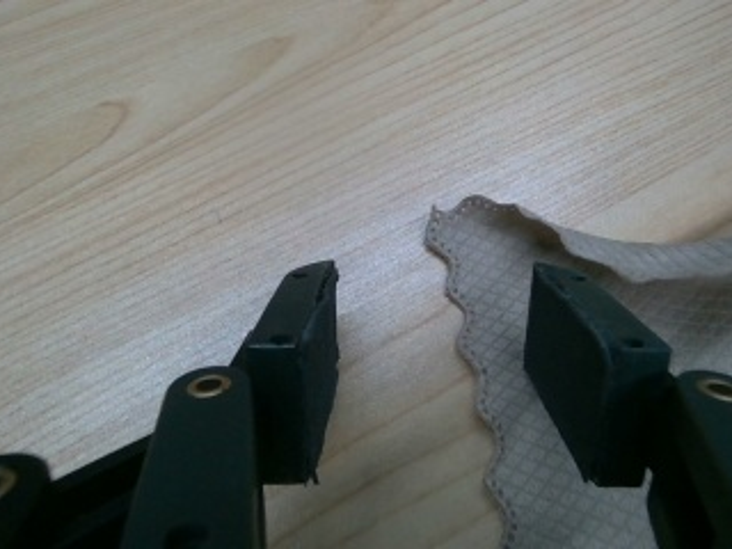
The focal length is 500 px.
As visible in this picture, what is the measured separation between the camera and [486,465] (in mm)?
100

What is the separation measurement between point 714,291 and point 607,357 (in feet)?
0.154

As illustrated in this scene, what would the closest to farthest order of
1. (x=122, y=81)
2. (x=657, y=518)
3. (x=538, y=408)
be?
(x=657, y=518), (x=538, y=408), (x=122, y=81)

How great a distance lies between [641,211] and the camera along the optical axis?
0.123m

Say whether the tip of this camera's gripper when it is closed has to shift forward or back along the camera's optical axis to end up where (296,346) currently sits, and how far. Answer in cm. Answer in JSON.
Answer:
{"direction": "back", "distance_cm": 4.2}

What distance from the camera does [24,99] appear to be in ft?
0.468

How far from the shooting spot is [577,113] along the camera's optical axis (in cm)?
13.6

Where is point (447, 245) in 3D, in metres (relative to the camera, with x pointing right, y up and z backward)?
(0.020, 0.007, -0.120)

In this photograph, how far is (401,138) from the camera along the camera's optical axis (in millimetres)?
134

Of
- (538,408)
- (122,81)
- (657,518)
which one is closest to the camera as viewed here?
(657,518)

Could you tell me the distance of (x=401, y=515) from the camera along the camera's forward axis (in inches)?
3.82

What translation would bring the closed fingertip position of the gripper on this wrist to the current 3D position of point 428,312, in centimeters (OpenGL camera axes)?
(0.1, -0.1, -0.1)

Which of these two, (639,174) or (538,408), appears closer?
(538,408)

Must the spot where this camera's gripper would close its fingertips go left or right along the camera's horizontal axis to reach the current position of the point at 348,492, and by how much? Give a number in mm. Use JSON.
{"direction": "left", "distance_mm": 17}

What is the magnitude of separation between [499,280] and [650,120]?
0.226 ft

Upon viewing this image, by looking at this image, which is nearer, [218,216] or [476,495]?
[476,495]

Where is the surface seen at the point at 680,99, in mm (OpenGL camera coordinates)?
(90, 50, -137)

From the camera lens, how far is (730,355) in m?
0.091

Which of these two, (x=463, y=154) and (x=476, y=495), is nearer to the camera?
(x=476, y=495)

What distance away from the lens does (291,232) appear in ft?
0.404

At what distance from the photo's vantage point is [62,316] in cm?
11.6

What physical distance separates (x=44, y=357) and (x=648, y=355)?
0.390ft

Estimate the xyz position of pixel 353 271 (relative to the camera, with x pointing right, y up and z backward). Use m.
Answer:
(-0.003, 0.001, -0.119)

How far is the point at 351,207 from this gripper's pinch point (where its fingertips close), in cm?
3.3

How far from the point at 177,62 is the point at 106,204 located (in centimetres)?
5.0

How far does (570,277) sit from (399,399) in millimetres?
44

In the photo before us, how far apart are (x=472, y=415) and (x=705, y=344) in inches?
1.86
